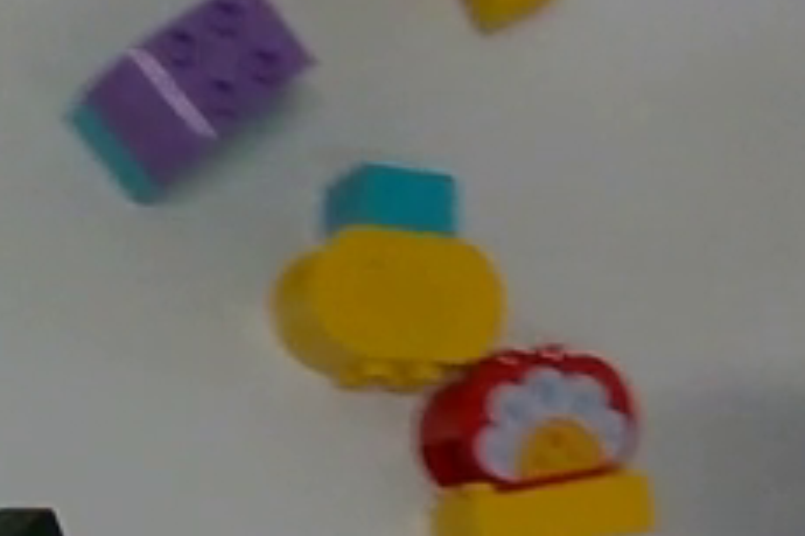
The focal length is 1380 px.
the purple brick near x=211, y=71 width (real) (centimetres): 3.2
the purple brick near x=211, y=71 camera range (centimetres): 37.1
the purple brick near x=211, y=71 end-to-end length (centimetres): 5.7
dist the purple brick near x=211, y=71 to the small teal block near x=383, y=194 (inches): 2.4
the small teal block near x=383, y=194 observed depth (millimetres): 400
